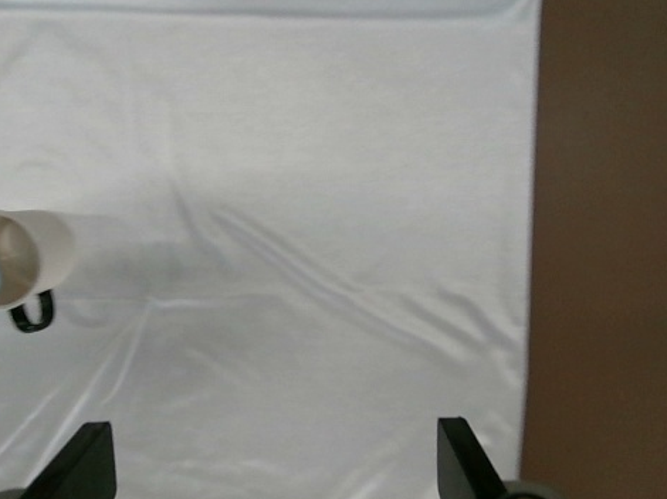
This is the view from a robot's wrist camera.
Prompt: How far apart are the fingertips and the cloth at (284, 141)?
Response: Approx. 38.8 cm

